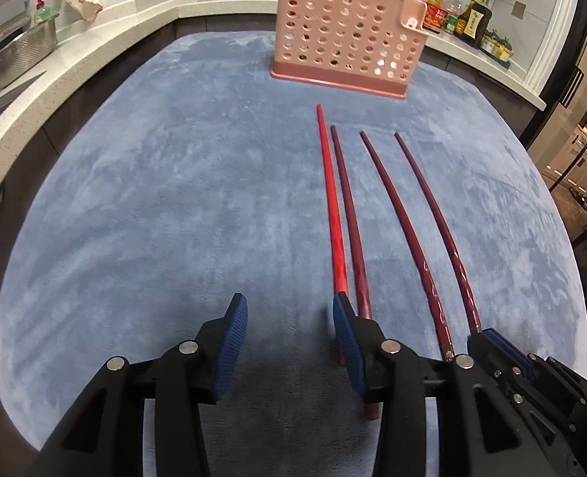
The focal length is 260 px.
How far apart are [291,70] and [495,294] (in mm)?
323

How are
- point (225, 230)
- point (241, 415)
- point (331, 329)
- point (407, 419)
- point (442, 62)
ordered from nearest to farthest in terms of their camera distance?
point (407, 419) → point (241, 415) → point (331, 329) → point (225, 230) → point (442, 62)

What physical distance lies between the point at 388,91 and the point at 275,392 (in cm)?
34.8

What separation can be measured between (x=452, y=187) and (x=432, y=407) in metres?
0.19

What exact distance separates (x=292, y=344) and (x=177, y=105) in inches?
10.20

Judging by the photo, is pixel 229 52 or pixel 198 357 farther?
pixel 229 52

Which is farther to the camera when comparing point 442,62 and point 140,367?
point 442,62

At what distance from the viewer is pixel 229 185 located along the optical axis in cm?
18.3

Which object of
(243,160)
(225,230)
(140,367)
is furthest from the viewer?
(243,160)

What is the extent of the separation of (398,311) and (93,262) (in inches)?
8.36

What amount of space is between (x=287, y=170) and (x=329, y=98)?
0.13m

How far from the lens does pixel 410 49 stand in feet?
0.73

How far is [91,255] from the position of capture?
0.14 meters

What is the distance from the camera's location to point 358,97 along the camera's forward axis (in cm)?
27.1

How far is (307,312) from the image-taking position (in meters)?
0.14

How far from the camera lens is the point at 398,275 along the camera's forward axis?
16.2 cm

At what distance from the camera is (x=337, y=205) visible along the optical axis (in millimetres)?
183

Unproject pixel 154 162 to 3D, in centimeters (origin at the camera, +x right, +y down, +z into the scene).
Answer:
(-12.0, -6.5, 18.9)

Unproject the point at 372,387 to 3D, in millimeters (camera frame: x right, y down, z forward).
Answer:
(24, 45, 65)

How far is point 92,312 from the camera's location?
125 millimetres

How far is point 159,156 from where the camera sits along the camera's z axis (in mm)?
192

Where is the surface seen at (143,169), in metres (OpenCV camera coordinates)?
(-0.127, -0.058, 0.184)

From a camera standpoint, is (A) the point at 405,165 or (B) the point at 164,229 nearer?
(B) the point at 164,229
